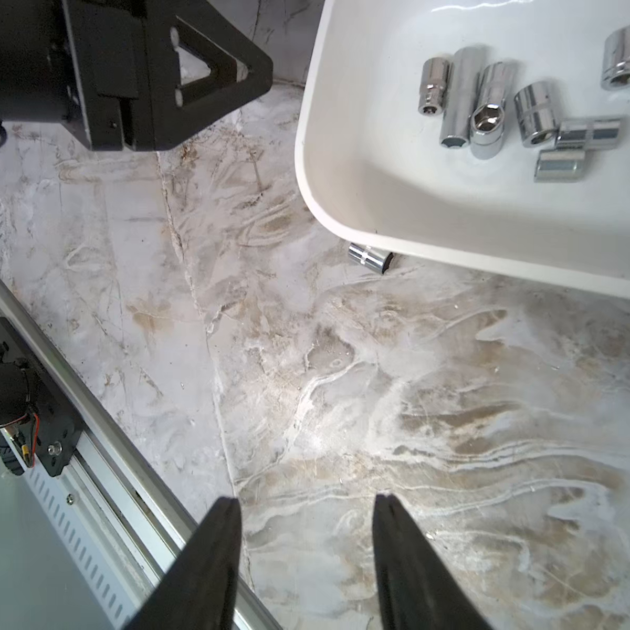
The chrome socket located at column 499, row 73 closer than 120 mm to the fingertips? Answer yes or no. No
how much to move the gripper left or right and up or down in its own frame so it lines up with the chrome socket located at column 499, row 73 Right: 105 mm, up: 112 mm
